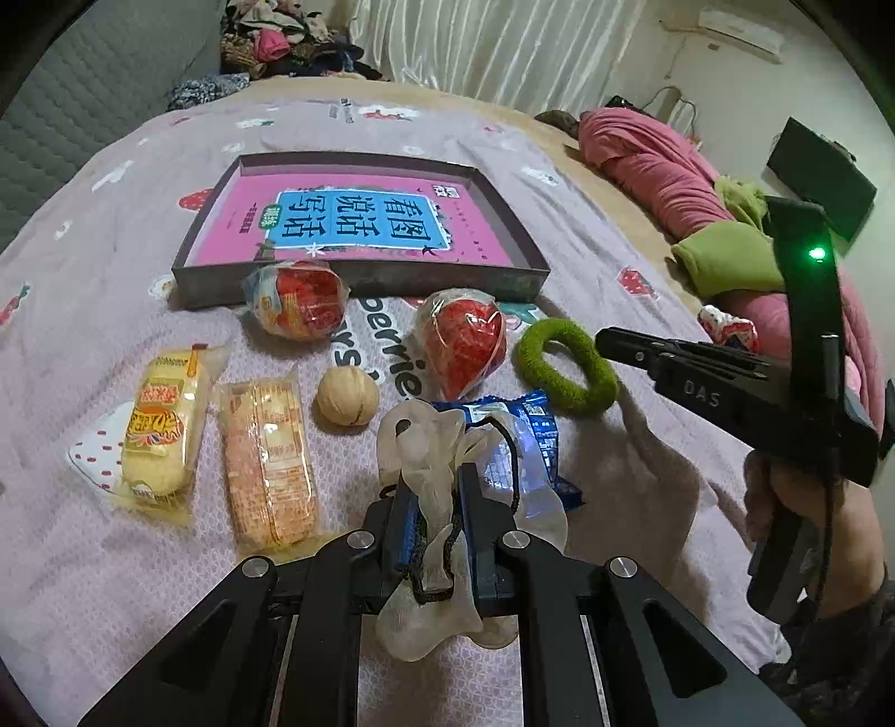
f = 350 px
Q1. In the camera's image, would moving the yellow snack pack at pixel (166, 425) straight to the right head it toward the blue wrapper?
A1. yes

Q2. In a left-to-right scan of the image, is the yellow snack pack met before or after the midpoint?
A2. before

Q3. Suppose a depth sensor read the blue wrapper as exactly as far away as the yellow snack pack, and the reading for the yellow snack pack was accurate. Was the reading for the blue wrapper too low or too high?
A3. too low

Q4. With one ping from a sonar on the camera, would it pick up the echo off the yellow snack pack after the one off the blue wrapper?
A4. no

